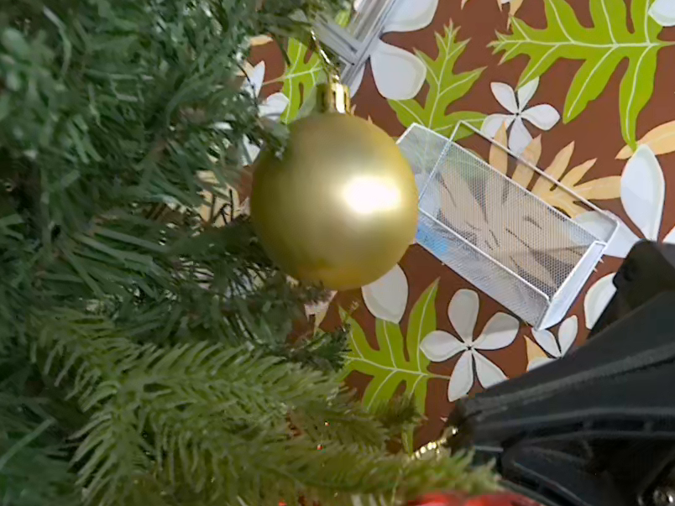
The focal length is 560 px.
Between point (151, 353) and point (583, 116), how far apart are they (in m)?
0.664

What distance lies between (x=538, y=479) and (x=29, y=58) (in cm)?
14.4

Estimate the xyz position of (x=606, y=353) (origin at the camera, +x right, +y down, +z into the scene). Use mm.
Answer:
(71, 25, 136)

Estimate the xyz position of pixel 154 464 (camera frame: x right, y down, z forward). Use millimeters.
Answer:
(-46, 53, 161)

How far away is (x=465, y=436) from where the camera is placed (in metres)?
0.128

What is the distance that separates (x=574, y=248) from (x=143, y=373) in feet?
2.071

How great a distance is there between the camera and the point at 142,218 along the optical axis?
0.637 ft

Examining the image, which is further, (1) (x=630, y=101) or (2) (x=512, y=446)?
(1) (x=630, y=101)

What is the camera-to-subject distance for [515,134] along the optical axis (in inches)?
29.24

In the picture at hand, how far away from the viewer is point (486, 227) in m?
0.758

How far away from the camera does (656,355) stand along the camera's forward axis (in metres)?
0.133

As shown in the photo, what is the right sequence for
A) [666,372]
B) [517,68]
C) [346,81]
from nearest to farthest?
1. [666,372]
2. [517,68]
3. [346,81]

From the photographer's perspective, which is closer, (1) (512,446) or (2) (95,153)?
(1) (512,446)

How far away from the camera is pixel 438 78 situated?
2.651 feet

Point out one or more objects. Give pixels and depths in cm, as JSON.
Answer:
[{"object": "smooth gold ornament", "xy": [335, 201], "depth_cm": 18.4}]

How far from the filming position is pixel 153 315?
0.191 m

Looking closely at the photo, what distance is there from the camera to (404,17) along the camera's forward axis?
844 millimetres

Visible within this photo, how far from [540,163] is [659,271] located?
59.7cm
